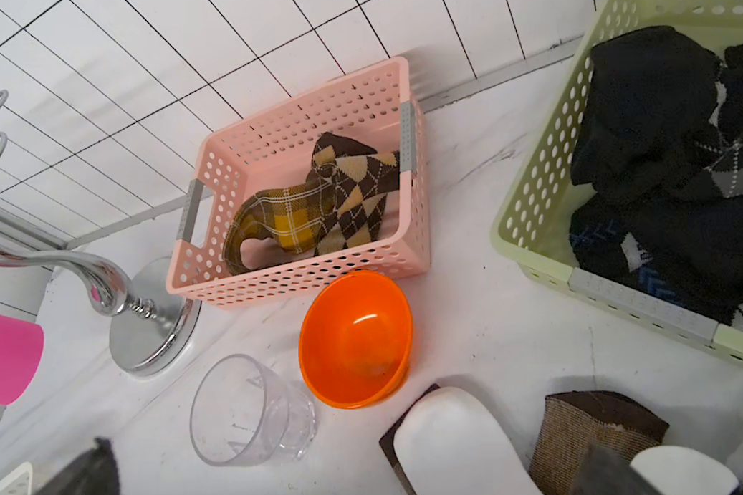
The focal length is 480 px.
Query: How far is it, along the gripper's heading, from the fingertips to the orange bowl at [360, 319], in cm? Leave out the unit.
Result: 30.0
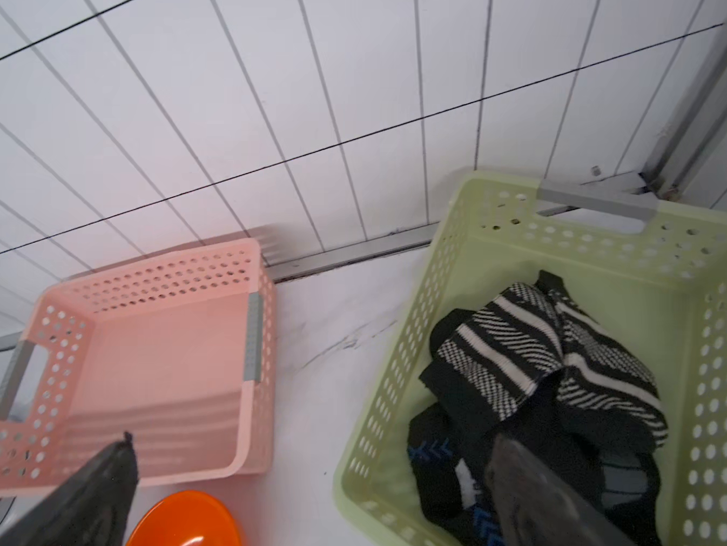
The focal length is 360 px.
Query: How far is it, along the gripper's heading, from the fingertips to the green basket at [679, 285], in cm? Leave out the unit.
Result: 20.6
